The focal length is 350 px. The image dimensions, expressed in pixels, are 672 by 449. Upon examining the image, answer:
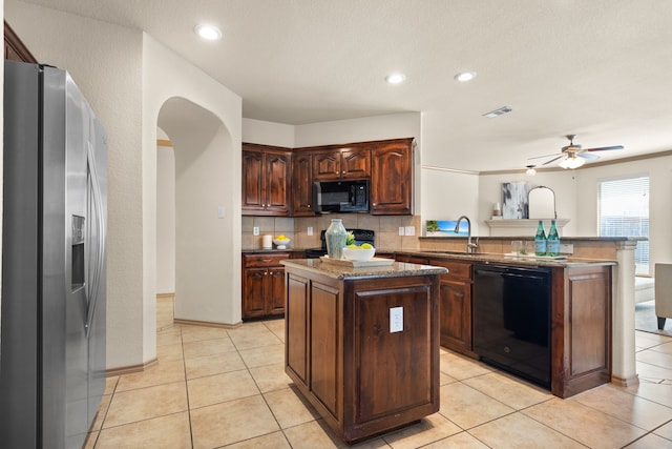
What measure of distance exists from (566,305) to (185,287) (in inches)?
151

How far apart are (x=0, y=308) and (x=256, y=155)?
11.9 feet

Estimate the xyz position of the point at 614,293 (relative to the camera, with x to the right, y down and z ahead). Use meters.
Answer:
(2.05, 0.51, 2.54)

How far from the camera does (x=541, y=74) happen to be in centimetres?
345

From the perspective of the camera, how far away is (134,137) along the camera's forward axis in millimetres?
2727

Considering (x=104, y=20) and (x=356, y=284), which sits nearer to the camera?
(x=356, y=284)

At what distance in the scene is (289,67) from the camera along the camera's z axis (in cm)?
336

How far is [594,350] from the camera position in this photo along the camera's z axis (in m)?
2.47

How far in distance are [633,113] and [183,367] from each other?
19.9 feet

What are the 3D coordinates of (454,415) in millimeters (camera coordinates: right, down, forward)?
(717, 1160, 2096)

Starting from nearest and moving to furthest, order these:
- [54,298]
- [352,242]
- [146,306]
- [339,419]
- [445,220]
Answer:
1. [54,298]
2. [339,419]
3. [352,242]
4. [146,306]
5. [445,220]

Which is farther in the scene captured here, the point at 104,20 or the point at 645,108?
the point at 645,108

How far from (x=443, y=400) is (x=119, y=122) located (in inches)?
123

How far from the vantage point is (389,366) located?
6.06 ft

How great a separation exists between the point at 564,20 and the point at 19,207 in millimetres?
3438

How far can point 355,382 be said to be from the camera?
5.73ft

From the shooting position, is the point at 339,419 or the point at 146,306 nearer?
the point at 339,419

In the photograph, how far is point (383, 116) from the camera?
4.65 metres

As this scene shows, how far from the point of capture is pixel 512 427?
196 centimetres

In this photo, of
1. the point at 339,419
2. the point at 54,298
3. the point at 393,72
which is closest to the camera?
the point at 54,298

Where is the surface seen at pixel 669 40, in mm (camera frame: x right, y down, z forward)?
(2716, -1497, 2812)

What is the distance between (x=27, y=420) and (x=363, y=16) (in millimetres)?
2909

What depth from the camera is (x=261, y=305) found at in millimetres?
4262
